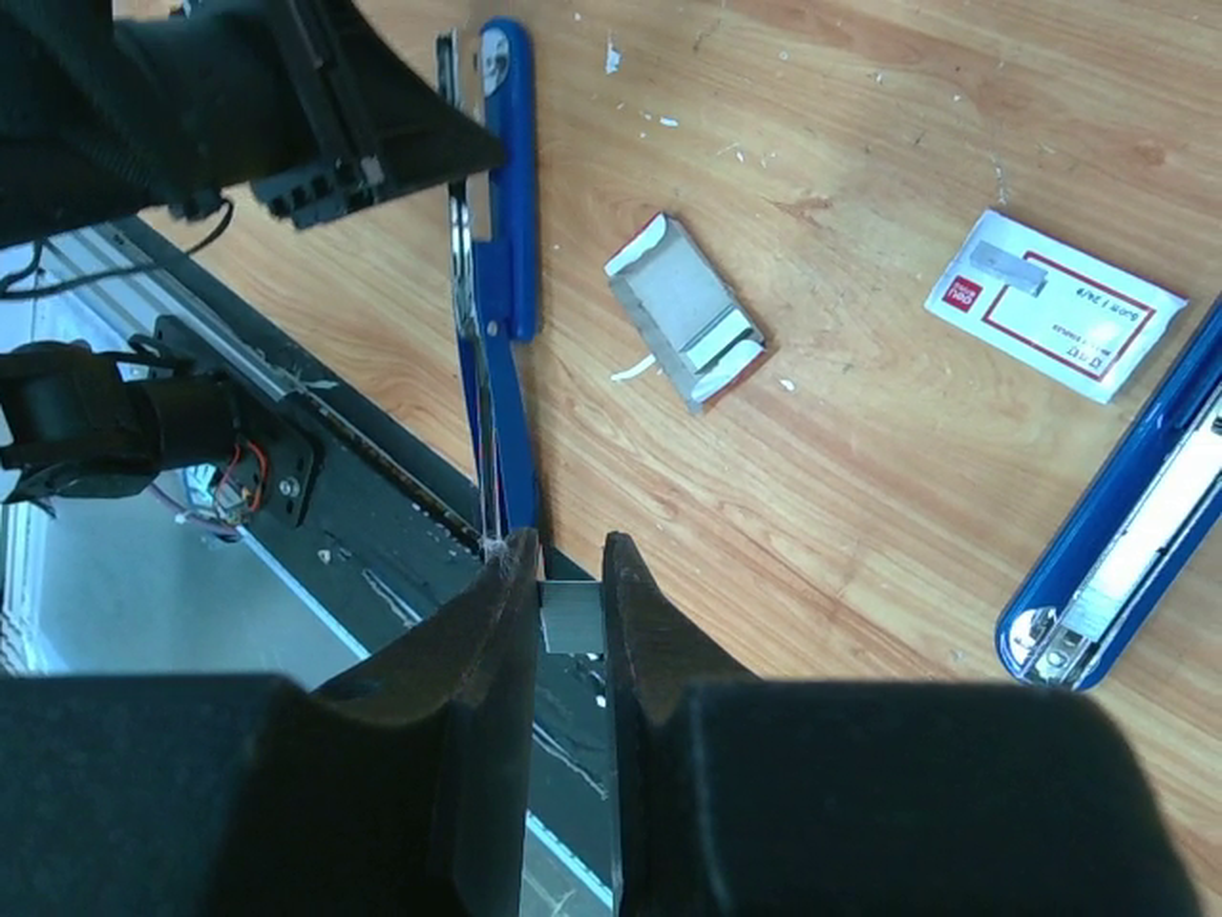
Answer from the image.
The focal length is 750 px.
the white carton at (1079, 319)_width:
3.9 centimeters
the white carton at (1079, 319) length estimate:
6.6 centimeters
d(the blue stapler at (1152, 505), the white carton at (1079, 319)):
6.3 centimeters
the white carton at (1079, 319) camera depth:
24.3 centimeters
